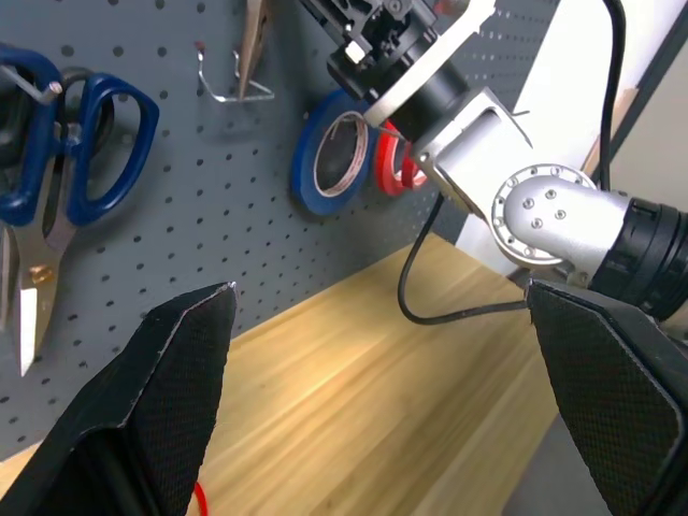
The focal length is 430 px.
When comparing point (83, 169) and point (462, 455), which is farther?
point (462, 455)

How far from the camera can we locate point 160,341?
70mm

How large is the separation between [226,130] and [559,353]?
25.9 cm

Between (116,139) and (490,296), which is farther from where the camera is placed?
(490,296)

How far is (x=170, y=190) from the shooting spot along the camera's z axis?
28.3cm

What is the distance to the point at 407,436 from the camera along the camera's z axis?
0.40 meters

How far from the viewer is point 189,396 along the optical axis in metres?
0.07

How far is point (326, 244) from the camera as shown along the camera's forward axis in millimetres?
473

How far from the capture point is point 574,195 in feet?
0.73

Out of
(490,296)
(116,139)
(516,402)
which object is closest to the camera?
(116,139)

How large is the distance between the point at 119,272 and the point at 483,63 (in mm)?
483

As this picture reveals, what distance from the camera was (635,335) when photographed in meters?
0.07

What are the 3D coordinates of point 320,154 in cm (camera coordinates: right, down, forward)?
(-1.8, -9.2, 37.0)

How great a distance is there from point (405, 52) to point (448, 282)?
42.6 cm

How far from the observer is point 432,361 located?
1.570ft

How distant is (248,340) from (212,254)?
13.3 cm

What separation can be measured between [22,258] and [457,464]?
1.221 ft

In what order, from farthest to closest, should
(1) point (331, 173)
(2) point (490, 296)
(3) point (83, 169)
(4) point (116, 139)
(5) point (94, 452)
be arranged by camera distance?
(2) point (490, 296) → (1) point (331, 173) → (4) point (116, 139) → (3) point (83, 169) → (5) point (94, 452)

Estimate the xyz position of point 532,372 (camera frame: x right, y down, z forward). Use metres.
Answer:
(0.228, 0.135, 0.501)

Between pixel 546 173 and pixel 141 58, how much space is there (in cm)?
22.9

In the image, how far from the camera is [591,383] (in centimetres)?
7.7

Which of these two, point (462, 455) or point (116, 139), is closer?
point (116, 139)

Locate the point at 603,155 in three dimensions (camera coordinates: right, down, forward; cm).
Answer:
(15.0, -6.0, 24.0)
